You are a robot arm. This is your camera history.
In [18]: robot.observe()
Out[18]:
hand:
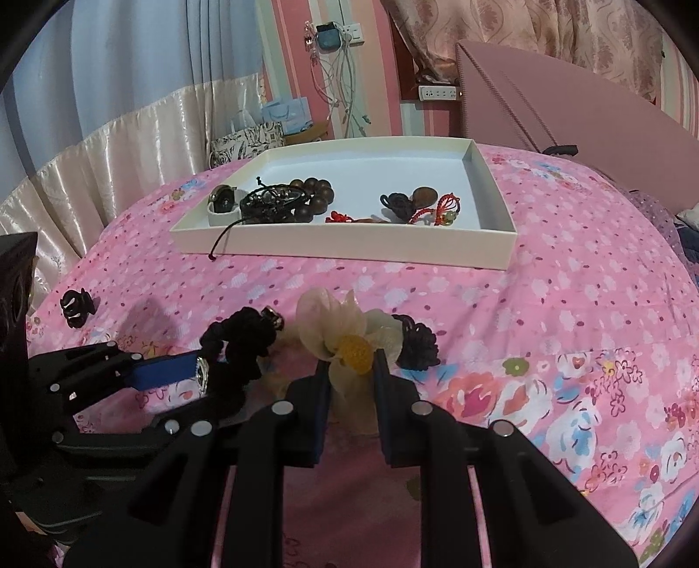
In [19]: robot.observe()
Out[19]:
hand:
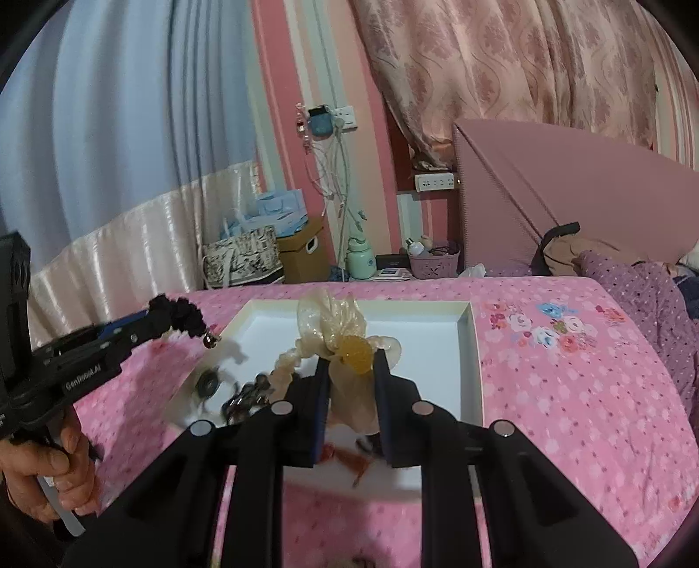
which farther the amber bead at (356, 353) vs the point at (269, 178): the point at (269, 178)
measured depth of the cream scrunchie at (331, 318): 12.3 centimetres
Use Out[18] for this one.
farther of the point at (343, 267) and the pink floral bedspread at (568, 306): the point at (343, 267)
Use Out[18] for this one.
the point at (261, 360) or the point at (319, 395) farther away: the point at (261, 360)
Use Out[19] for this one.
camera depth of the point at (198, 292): 54.7 centimetres
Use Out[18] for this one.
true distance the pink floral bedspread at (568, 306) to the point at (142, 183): 84.7 centimetres
